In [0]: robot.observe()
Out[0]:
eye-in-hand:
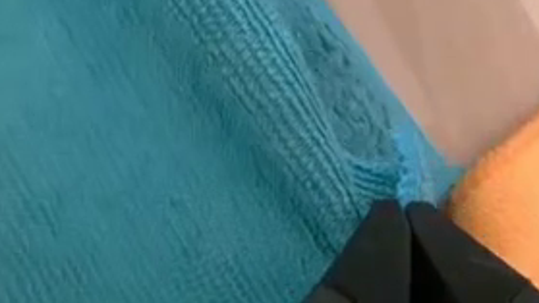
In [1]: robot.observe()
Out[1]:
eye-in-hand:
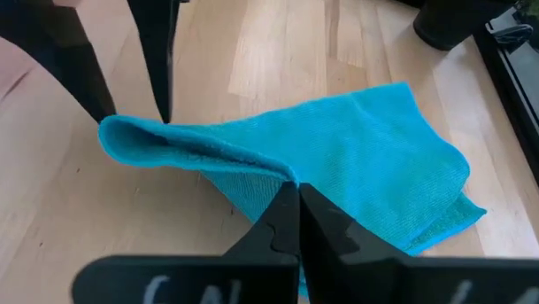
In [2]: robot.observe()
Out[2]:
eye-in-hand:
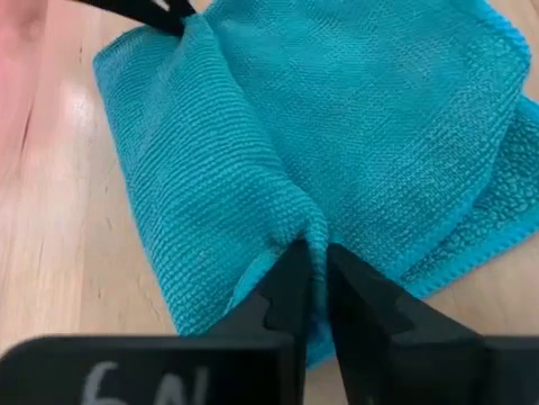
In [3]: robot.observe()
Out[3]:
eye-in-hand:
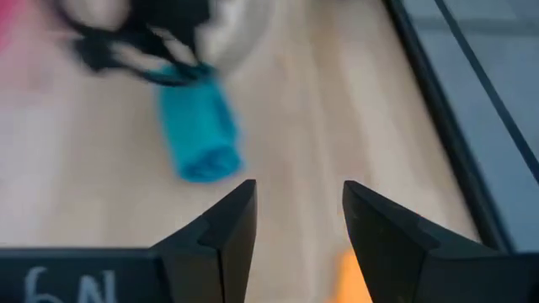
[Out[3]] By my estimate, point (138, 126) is 30.5 centimetres from the camera.
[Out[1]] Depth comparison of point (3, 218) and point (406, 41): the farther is point (406, 41).
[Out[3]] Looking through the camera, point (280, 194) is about 29.2 centimetres away.
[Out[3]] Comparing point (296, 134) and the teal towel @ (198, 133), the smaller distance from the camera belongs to the teal towel @ (198, 133).
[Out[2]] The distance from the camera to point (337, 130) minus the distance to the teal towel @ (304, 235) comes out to 2.0 centimetres.
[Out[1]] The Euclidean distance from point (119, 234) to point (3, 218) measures 6.4 centimetres.
